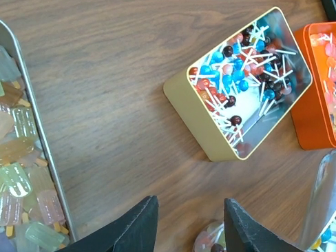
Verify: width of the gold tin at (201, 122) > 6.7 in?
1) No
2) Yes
1
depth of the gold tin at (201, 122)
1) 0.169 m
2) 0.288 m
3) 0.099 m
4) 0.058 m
2
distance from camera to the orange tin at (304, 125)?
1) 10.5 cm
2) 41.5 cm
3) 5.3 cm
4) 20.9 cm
2
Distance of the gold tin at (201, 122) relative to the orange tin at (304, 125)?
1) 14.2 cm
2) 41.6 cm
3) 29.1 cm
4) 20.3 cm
4
